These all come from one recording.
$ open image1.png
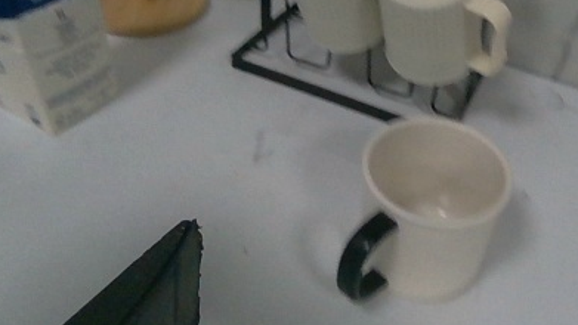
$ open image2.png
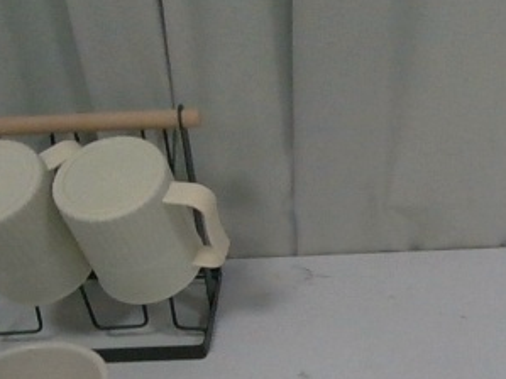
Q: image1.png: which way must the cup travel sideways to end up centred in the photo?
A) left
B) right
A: A) left
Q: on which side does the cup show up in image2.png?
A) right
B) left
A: B) left
